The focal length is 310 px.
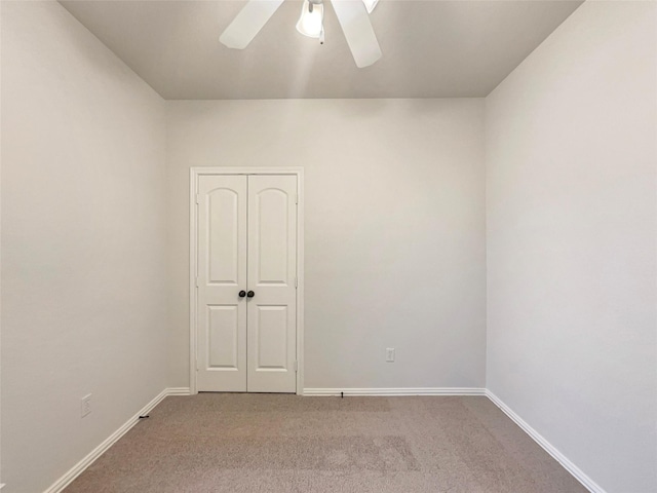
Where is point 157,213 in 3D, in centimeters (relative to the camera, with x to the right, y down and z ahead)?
(-152, -30, 272)

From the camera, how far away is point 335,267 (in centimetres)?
285

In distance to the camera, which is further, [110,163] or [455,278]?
[455,278]

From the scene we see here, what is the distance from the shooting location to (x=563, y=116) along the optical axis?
1.92m

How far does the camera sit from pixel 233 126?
2.86 m

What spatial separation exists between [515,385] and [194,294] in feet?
9.31

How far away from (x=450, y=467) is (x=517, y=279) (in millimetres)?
1414

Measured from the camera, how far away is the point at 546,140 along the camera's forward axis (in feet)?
6.77

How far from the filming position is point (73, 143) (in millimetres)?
1848

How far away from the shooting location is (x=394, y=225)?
112 inches

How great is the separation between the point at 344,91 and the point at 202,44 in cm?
117

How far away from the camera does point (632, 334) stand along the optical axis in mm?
1487

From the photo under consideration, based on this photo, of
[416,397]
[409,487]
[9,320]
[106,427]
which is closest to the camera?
[9,320]

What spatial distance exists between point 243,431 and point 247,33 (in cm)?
252

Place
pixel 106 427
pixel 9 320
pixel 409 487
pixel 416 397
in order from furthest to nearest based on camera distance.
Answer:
1. pixel 416 397
2. pixel 106 427
3. pixel 409 487
4. pixel 9 320

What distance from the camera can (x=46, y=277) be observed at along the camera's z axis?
65.5 inches

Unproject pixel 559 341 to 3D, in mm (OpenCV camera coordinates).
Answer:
(1474, 604, 1947)

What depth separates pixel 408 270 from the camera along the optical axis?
284cm

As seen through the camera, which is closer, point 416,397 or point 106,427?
point 106,427

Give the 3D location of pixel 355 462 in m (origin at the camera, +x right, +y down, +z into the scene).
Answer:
(0.17, 1.36, 1.93)

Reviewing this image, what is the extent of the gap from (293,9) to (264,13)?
562 mm

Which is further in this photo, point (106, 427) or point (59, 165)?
point (106, 427)

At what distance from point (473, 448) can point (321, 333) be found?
1.42 metres
